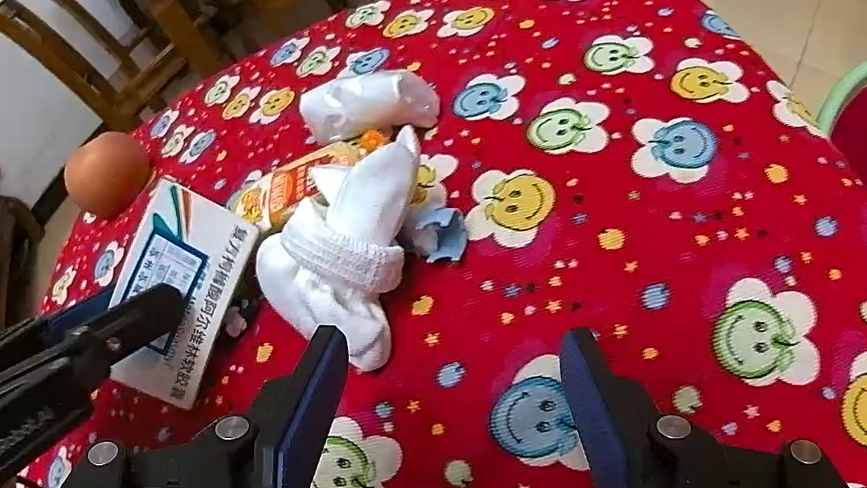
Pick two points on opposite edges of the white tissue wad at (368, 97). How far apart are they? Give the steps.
Real span: about 2.6 cm
Opposite edges: (365, 75), (373, 128)
Span in pixels = sqrt((373 - 365)^2 + (128 - 75)^2) = 54 px
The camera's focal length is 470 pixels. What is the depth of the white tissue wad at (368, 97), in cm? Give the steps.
Distance = focal length * real span / span in pixels = 470 * 2.6 / 54 = 22.6 cm
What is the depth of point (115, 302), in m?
0.152
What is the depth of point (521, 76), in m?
0.234
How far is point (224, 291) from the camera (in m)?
0.176
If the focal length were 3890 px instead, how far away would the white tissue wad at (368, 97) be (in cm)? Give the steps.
Distance = focal length * real span / span in pixels = 3890 * 2.6 / 54 = 187.3 cm
